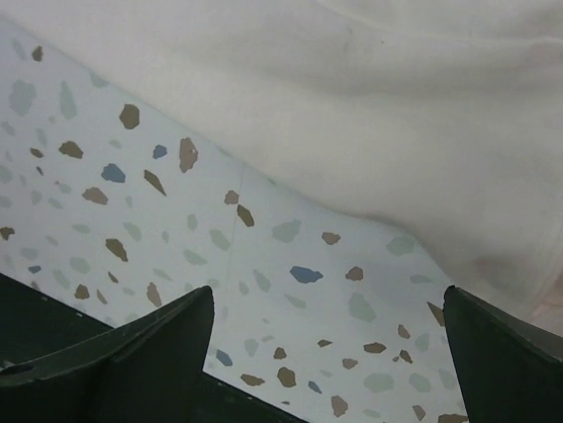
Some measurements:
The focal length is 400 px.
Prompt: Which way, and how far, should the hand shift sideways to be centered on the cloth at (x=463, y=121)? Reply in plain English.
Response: 5.7 cm to the right, roughly.

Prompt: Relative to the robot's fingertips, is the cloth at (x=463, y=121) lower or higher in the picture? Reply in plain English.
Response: The cloth at (x=463, y=121) is higher in the picture.

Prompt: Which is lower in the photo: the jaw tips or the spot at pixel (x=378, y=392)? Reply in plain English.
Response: The spot at pixel (x=378, y=392) is lower in the photo.

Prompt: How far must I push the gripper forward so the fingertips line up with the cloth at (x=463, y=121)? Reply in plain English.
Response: 6.7 cm forward.

